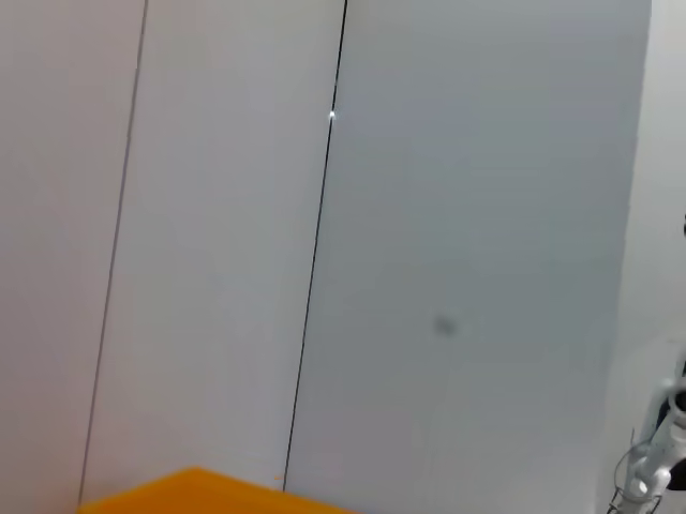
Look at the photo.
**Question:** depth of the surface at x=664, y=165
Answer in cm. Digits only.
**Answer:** 240

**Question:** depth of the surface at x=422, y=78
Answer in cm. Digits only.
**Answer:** 89

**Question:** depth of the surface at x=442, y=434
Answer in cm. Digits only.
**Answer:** 85

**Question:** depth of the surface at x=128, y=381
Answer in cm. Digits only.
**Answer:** 58

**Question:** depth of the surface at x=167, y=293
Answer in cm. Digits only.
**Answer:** 62

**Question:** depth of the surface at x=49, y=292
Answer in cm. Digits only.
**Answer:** 49

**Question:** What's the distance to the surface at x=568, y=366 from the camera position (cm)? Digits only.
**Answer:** 81

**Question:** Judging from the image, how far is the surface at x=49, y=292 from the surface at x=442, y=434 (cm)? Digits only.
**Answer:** 54

